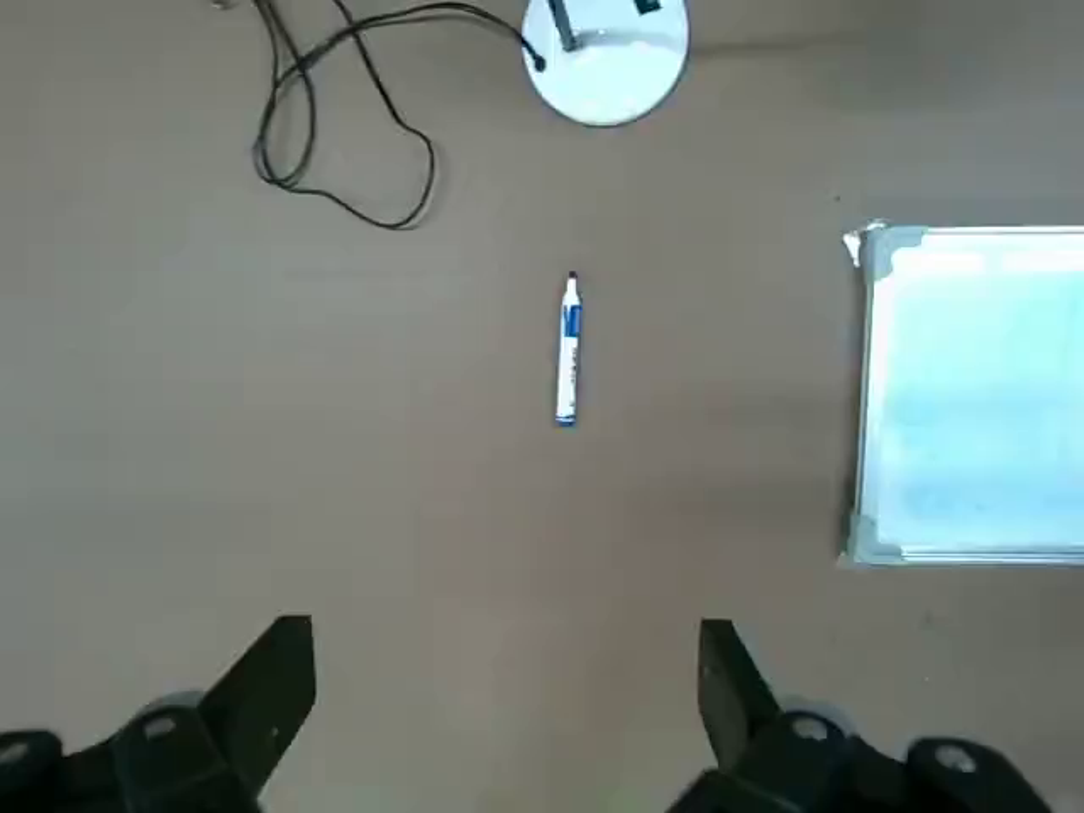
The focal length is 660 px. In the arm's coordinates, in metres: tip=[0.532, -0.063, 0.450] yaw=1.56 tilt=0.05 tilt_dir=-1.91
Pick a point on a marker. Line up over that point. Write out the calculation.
Marker: at (568, 349)
Going straight down, the gripper lands at: (566, 417)
Offset right in the image ≈ 0.002 m
Offset up in the image ≈ 0.061 m
Image right, in the arm's axes = (cos(yaw), sin(yaw)) = (cos(1.56), sin(1.56)) = (0.011, 1.000)
Image up, in the arm's axes = (-sin(yaw), cos(yaw)) = (-1.000, 0.011)
Move = offset right × image right + offset up × image up = 0.002 × (0.011, 1.000) + 0.061 × (-1.000, 0.011) = (-0.061, 0.003) m
Goal = tip + move = (0.532, -0.063) + (-0.061, 0.003) = (0.471, -0.060) m
Distance to move = √((-0.061)² + 0.003²) = 0.061 m
Lined up before moving (within 0.02 m)? 0.061 ≥ 0.02, so no
